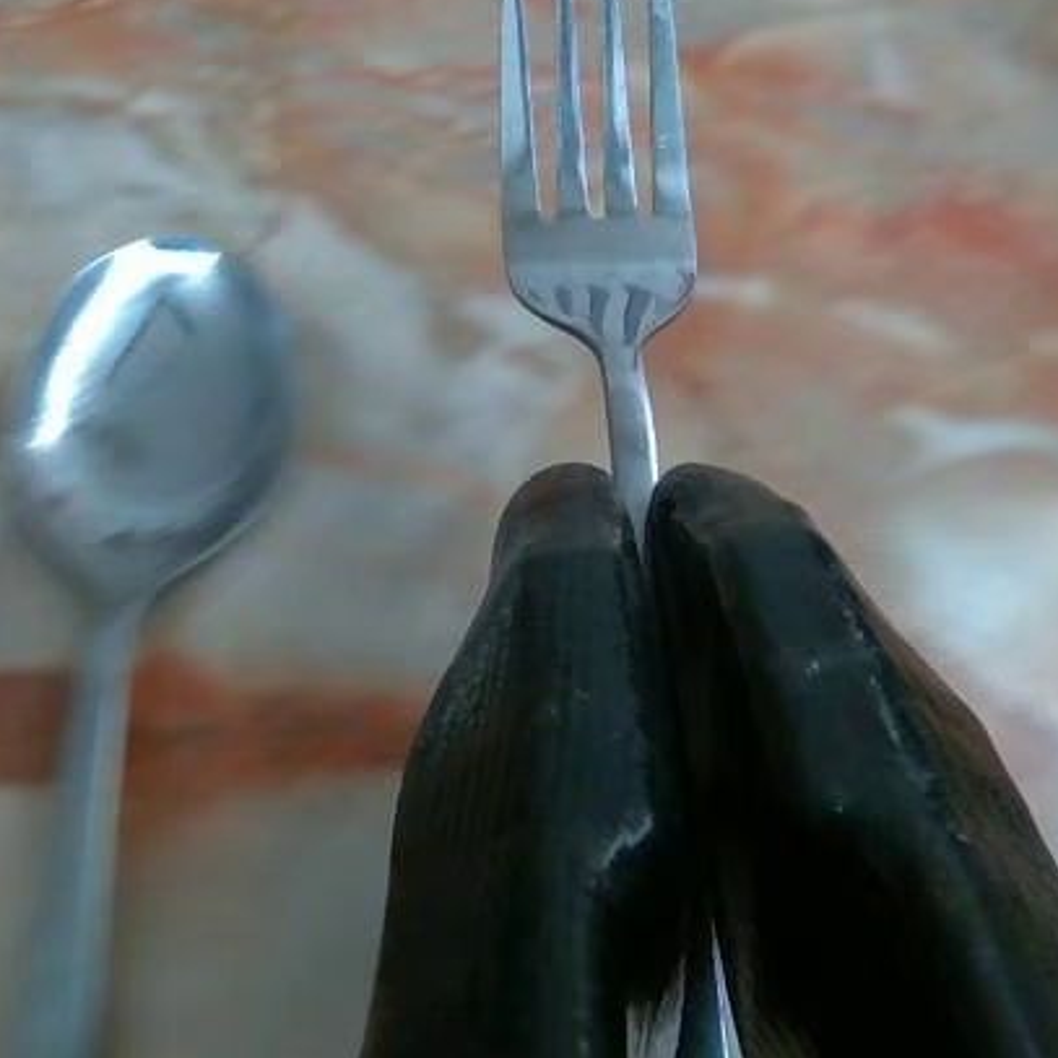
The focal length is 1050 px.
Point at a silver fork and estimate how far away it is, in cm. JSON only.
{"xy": [609, 276], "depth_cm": 13.5}
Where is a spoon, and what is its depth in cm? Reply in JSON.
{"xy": [152, 412], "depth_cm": 13.5}
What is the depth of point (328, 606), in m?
0.13
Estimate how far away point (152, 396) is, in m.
0.14
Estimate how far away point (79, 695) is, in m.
0.12
